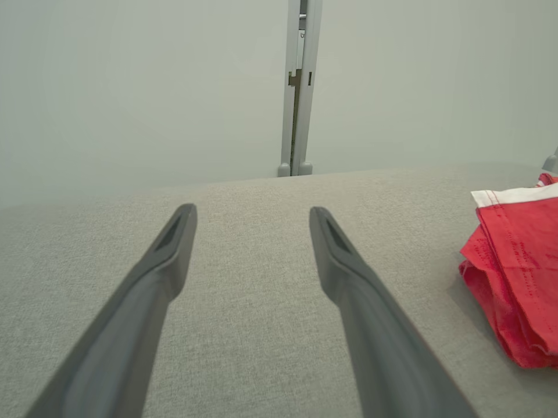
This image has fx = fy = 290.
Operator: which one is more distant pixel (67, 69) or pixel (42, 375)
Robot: Pixel (67, 69)
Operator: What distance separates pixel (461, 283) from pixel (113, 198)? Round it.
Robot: 17 in
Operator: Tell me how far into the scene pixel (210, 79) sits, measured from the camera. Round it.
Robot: 28 in
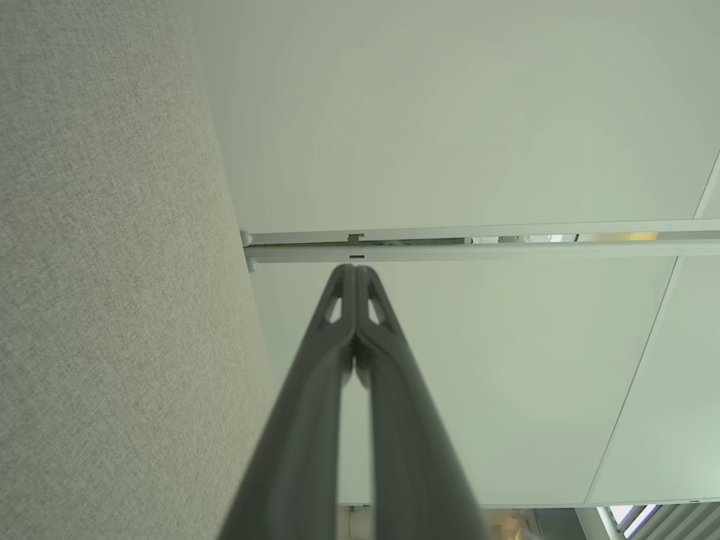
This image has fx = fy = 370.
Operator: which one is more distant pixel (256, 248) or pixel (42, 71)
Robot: Pixel (256, 248)
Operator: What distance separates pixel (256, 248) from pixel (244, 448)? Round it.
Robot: 20 in
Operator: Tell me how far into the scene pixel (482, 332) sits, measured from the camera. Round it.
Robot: 36 in
